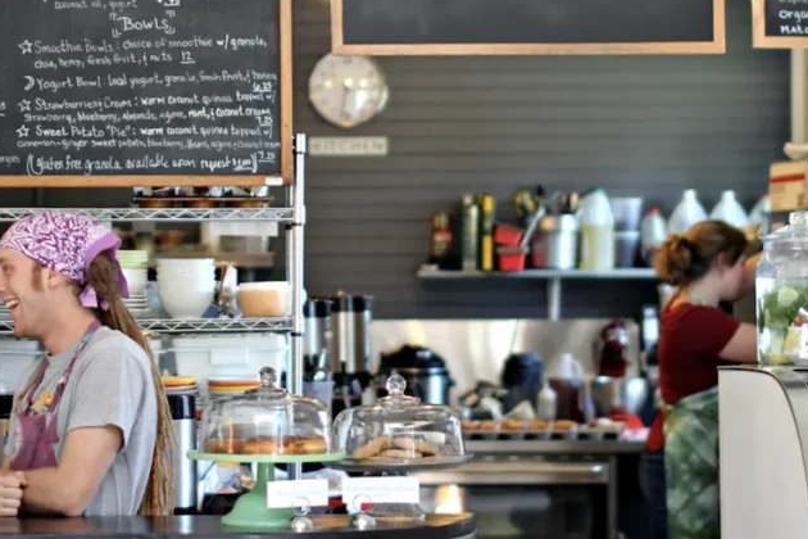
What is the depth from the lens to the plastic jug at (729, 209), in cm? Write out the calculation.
Opposite edges: (711, 210), (749, 222)
True size across the view ≈ 21.8 cm
Size in the image = √((749 - 711)² + (222 - 210)²) = 40 px
Focal length ≈ 1540 px
Depth = focal length · true size / size in the image = 1540 · 21.8 / 40 = 839.3 cm
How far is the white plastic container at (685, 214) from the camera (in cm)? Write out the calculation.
Opposite edges: (667, 228), (704, 207)
True size across the view ≈ 22.9 cm
Size in the image = √((704 - 667)² + (228 - 207)²) = 43 px
Depth = focal length · true size / size in the image = 1540 · 22.9 / 43 = 820.1 cm
